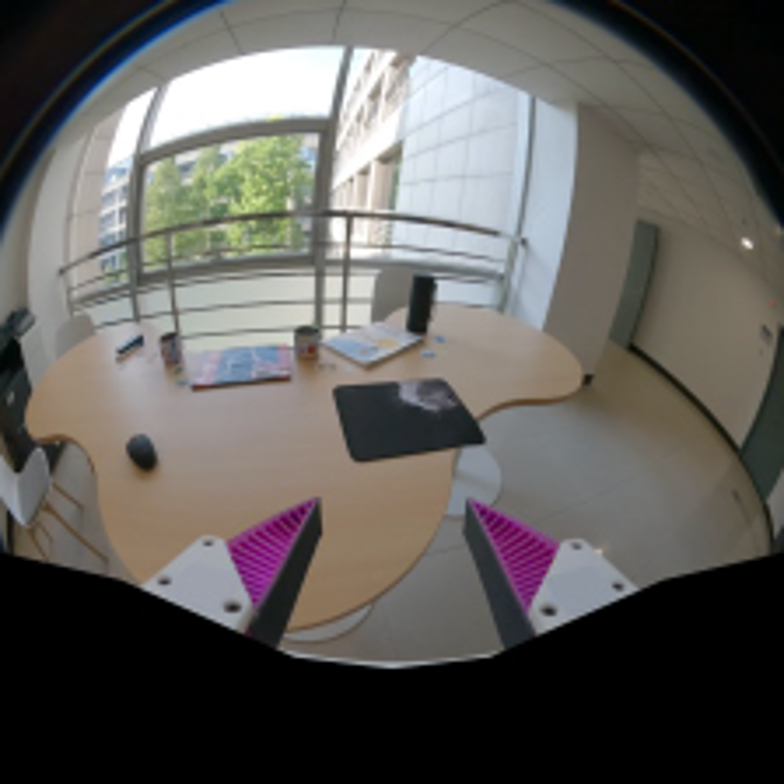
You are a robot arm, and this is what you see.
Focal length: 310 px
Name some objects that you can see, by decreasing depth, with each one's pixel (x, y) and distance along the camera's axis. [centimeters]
1. white chair: [477, 474], 151.9 cm
2. black cylindrical speaker: [425, 288], 99.8 cm
3. colorful magazine: [376, 341], 96.6 cm
4. colorful magazine: [257, 362], 79.6 cm
5. mug: [306, 337], 79.2 cm
6. mug: [169, 344], 70.9 cm
7. black mouse pad: [397, 418], 66.8 cm
8. black computer mouse: [141, 449], 43.1 cm

